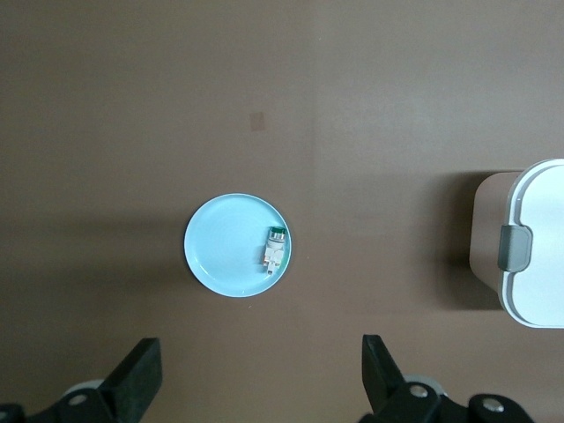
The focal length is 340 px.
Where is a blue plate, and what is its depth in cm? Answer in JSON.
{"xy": [220, 250], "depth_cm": 60.4}
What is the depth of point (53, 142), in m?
0.572
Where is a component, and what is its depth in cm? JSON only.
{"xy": [275, 250], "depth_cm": 57.4}
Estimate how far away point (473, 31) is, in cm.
55.9
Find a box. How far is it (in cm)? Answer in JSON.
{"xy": [532, 256], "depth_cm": 46.1}
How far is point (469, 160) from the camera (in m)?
0.592
